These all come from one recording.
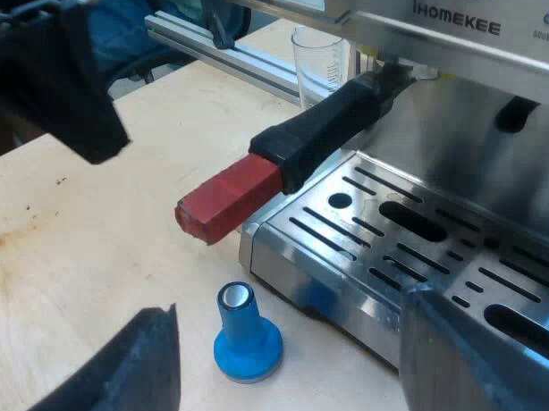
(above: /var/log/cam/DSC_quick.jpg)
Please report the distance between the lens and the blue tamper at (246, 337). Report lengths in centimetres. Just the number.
36.4

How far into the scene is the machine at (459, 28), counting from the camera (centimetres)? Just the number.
21.9

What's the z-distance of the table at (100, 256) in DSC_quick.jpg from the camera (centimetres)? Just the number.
49.2

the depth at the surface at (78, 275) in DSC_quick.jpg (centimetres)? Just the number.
47.7

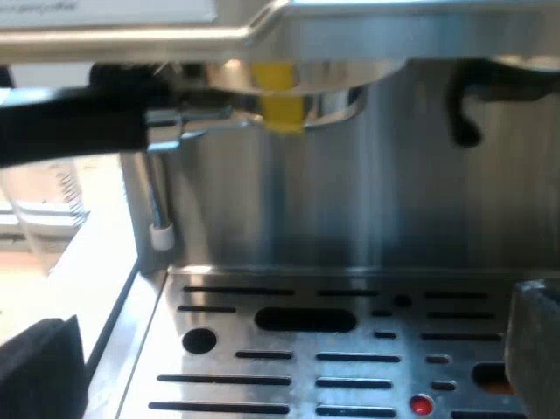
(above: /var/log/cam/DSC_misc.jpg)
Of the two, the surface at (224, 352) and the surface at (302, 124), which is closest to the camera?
surface at (302, 124)

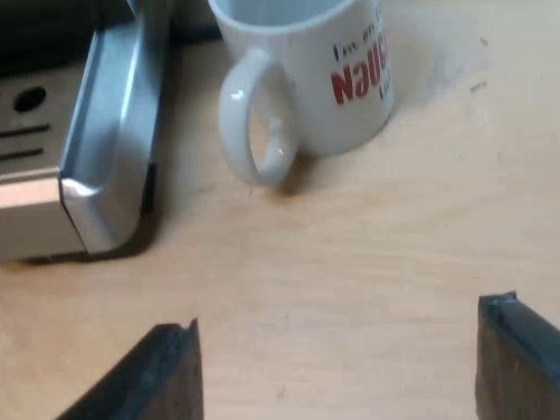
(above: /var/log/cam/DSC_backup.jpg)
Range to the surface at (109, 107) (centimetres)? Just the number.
36.3

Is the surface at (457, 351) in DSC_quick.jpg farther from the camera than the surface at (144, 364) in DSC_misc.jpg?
No.

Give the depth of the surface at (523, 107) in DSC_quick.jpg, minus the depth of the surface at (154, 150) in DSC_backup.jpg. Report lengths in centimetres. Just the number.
-6.8

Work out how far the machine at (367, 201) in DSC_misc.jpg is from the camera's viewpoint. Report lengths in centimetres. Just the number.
29.8

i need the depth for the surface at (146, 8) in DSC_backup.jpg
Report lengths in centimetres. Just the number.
41.5

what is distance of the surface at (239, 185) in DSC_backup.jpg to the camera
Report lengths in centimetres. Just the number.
37.8

